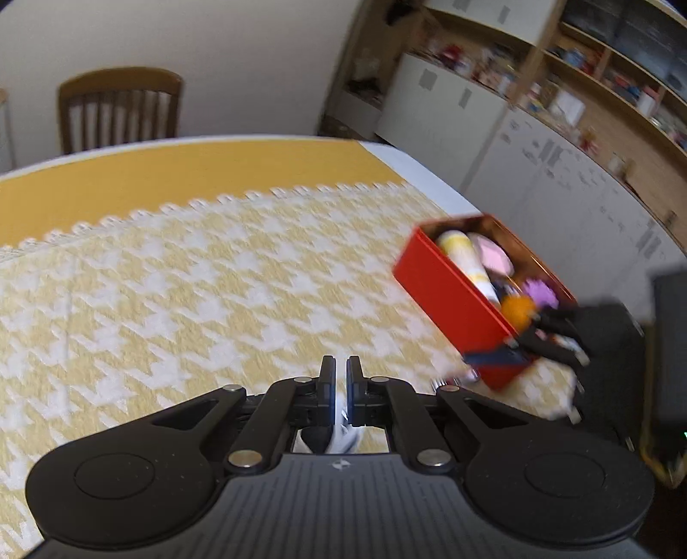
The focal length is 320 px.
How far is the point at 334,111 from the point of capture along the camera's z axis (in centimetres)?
285.2

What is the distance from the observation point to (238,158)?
0.422 metres

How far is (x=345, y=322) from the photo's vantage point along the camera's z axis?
0.281 meters

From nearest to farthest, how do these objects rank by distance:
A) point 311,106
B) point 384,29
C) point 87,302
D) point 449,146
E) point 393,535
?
1. point 393,535
2. point 87,302
3. point 311,106
4. point 449,146
5. point 384,29

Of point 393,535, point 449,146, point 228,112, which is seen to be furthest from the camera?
point 449,146

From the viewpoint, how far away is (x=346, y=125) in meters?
2.787

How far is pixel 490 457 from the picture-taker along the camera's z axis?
0.185ft

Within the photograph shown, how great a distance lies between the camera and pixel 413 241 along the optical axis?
315 millimetres

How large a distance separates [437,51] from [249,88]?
77.41 inches

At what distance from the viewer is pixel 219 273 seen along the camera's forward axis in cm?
27.4

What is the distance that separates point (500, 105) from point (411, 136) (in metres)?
0.799

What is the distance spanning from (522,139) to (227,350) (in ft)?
6.876

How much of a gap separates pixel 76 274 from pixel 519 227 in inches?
84.80

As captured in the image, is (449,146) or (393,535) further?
(449,146)

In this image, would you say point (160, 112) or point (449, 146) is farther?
point (449, 146)

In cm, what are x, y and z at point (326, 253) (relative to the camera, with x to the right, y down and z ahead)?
(-1.4, -3.5, 33.8)

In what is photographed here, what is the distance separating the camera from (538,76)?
1491 millimetres

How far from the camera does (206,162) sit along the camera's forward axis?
0.391 meters

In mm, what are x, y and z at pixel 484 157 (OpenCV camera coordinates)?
(963, -863, 1877)

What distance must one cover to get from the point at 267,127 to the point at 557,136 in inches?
64.45

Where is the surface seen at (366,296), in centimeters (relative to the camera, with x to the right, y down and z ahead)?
(2.6, 0.9, 31.3)

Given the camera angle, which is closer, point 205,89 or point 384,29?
point 205,89

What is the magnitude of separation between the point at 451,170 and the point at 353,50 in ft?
5.115
